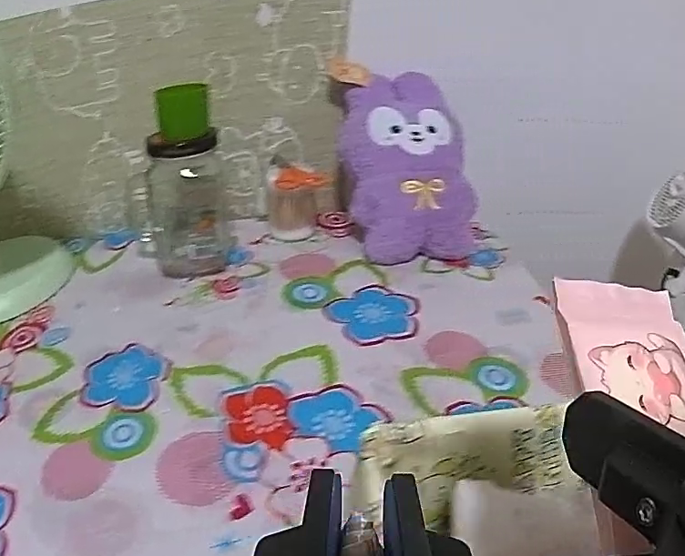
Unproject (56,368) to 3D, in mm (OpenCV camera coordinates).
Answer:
(-240, 70, 423)

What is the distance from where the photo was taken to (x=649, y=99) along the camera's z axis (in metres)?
0.69

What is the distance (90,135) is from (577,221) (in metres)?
0.66

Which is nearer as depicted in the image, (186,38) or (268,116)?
(186,38)

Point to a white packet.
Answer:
(524, 544)

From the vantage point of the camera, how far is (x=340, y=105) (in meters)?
0.64

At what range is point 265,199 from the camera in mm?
676

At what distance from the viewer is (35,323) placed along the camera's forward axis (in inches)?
18.93

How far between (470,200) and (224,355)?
0.31 metres

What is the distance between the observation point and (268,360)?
1.430 feet

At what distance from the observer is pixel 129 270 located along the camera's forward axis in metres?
0.56

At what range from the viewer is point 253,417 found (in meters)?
0.38

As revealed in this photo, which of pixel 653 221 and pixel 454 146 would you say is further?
pixel 653 221

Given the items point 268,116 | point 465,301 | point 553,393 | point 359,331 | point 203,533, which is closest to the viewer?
point 203,533

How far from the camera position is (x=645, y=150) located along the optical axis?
73.0 cm

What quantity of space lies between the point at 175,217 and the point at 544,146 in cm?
48.1

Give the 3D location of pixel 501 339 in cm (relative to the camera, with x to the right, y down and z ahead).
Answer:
(13.4, 5.1, 46.0)

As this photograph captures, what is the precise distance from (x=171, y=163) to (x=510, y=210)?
0.46m
